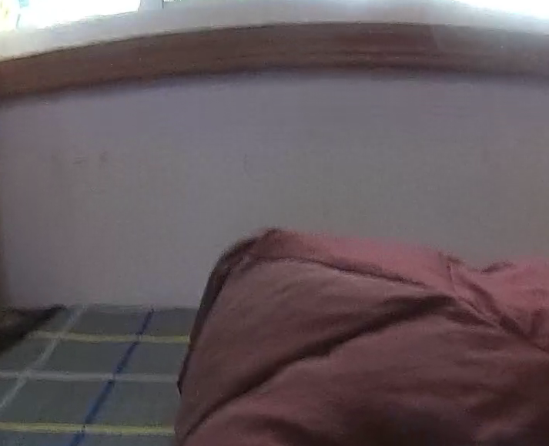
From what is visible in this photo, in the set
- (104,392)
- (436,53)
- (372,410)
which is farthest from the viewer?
(436,53)

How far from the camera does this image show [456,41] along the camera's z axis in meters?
0.749

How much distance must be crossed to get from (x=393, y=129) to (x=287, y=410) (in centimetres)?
58.6

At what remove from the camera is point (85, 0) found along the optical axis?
845 millimetres

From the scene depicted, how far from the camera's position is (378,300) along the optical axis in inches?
11.69

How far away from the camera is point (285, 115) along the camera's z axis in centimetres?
79.3

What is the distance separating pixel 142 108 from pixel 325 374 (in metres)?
0.637

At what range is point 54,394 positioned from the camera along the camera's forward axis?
1.991 feet

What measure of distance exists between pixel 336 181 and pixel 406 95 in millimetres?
156

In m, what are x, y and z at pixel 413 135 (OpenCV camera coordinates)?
(0.190, -0.124, 0.774)

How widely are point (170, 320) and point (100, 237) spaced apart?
0.170 m

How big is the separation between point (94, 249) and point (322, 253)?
57.1 cm

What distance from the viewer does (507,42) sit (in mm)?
738

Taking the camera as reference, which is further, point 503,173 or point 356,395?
point 503,173

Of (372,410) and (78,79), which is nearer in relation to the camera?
(372,410)

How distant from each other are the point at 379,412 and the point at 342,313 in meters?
0.072

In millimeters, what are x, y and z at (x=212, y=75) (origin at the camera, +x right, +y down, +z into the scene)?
(-87, -211, 798)

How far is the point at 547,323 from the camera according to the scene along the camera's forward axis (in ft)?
0.857

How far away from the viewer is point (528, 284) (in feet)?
0.980

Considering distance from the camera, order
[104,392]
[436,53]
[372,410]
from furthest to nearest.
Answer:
[436,53], [104,392], [372,410]

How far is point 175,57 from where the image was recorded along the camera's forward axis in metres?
0.797

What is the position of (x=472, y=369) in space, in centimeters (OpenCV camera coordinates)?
(9.0, 6.4, 24.4)

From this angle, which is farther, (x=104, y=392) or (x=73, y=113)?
(x=73, y=113)
